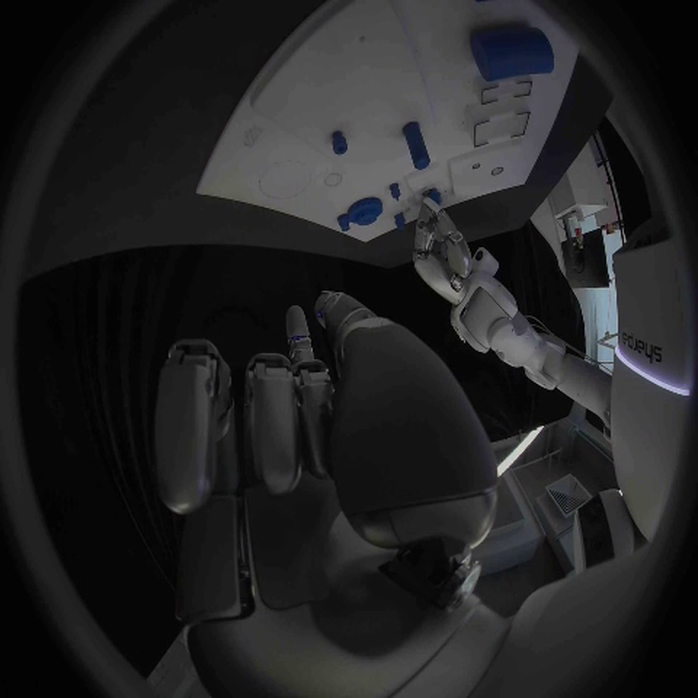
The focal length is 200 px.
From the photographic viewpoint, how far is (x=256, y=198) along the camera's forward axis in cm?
20.5

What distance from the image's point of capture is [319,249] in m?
0.460

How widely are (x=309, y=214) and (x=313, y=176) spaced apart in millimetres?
84

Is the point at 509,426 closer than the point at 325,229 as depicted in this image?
No

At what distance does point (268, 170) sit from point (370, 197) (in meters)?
0.167

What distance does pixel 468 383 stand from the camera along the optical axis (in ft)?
3.308

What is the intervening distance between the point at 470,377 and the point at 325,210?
43.30 inches

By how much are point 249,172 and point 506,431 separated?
156.6cm

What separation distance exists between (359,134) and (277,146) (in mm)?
80

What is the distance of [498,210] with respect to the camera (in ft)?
1.177

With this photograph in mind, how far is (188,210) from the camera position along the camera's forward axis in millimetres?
173

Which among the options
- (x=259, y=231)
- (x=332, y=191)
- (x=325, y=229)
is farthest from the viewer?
(x=325, y=229)

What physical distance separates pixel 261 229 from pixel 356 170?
0.174 m

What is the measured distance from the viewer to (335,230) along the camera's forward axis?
0.380 m

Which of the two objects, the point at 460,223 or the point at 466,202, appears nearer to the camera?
the point at 466,202

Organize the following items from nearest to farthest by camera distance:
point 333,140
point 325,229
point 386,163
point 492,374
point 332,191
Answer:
point 333,140, point 386,163, point 332,191, point 325,229, point 492,374

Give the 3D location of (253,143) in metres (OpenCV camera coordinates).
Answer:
(-0.083, -0.151, 0.129)

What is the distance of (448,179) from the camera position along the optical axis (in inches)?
9.44

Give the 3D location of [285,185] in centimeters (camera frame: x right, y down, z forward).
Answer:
(-7.2, -16.0, 20.2)

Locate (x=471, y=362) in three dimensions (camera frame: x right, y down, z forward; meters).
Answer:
(0.739, 0.070, 0.989)

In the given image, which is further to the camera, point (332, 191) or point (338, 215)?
point (338, 215)

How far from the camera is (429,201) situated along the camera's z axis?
261mm

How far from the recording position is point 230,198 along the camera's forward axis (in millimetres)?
186
